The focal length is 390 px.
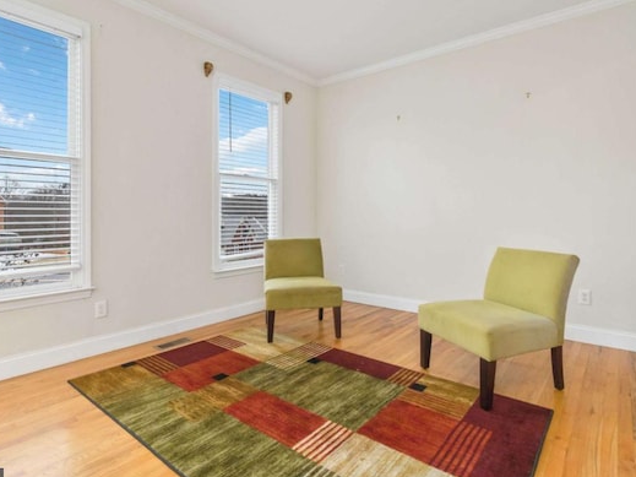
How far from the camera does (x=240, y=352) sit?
9.68ft

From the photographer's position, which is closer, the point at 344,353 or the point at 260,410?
the point at 260,410

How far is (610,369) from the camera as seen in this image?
2.66 metres

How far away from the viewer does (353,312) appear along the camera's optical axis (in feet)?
13.7

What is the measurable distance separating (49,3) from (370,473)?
3.35 meters

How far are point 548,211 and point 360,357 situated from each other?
203 centimetres

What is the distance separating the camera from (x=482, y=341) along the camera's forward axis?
213 cm

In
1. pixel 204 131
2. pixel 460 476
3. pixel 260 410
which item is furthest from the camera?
pixel 204 131

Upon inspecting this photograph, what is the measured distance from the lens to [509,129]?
3.46m

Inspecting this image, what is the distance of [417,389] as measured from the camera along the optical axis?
2.36 metres

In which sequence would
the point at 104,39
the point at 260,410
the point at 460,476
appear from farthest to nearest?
the point at 104,39 > the point at 260,410 > the point at 460,476

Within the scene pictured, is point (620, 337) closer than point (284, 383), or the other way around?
point (284, 383)

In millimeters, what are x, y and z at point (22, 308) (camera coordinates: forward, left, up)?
(2530, 1925, -454)

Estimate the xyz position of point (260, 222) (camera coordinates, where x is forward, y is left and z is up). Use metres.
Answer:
(4.25, 0.63, 0.18)

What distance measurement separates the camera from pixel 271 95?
4.20 metres

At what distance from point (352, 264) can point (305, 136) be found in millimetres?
1653

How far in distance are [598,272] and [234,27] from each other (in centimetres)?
370

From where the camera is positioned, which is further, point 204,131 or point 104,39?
point 204,131

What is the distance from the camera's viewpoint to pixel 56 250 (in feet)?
8.81

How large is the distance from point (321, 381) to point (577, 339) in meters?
2.26

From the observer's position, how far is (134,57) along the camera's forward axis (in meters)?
3.01

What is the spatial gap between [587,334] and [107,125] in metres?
4.11

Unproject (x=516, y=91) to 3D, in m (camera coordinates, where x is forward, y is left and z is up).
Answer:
(3.41, -1.76, 1.30)
